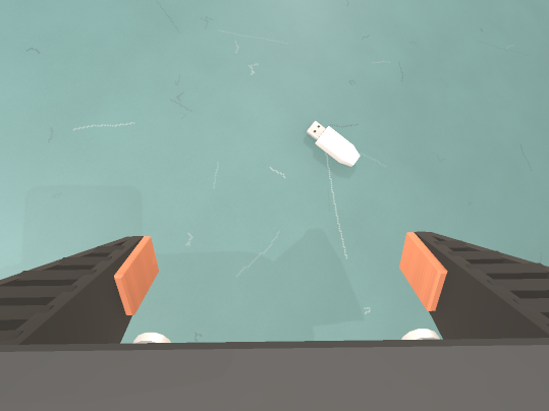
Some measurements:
distance between the point at (260,241) and the plug at (333,143) (cm) ... 6.0
true distance the point at (438,97) to the point at (205,9) (cm) ... 14.1
line length the point at (342,286) to the point at (463,107) (cm) ... 13.4
estimated depth of the plug at (333,143) (cm) ... 14.3
